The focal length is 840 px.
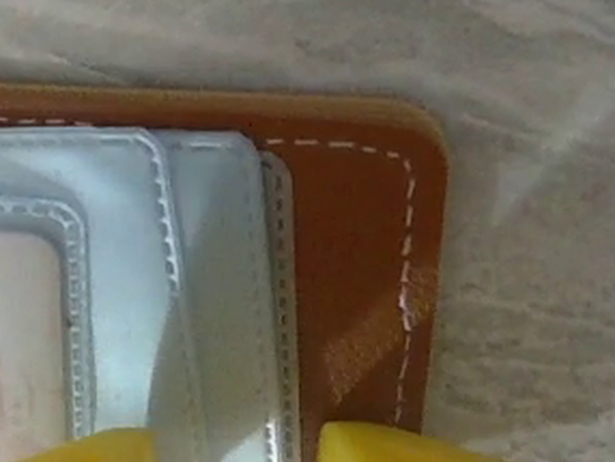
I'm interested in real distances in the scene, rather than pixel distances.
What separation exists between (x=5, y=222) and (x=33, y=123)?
11mm

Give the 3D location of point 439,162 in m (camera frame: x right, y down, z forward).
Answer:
(0.012, -0.006, 0.079)

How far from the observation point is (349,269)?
3.31 inches

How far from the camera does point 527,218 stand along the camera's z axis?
0.081 metres

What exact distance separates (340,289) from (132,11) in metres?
0.034

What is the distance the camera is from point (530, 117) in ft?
0.248

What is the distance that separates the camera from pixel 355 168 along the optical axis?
0.260ft

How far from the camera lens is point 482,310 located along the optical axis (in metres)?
0.087

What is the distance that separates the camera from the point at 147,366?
88mm

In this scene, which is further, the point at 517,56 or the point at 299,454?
the point at 299,454

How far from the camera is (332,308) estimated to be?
86 mm

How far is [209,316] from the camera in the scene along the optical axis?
86 mm

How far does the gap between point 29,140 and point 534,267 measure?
5.1 cm

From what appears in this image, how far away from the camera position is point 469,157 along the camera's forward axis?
0.258 feet

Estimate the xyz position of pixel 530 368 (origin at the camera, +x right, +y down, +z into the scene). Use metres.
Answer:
(0.022, 0.014, 0.089)

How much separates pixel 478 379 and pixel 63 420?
4.4cm

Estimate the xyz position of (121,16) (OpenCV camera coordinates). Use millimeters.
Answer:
(-18, -20, 77)

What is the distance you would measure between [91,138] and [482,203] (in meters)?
0.038
